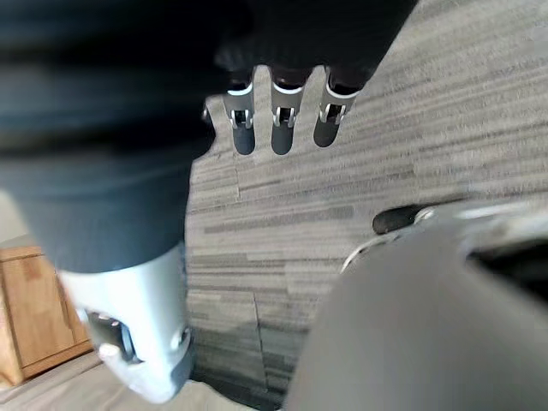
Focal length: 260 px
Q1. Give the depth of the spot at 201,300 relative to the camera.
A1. about 934 mm

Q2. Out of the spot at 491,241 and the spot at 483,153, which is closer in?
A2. the spot at 491,241

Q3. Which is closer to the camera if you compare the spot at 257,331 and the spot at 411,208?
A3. the spot at 411,208

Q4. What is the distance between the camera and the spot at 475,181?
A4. about 485 mm

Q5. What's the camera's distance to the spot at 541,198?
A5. about 438 mm

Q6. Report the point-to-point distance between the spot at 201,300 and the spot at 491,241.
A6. about 899 mm

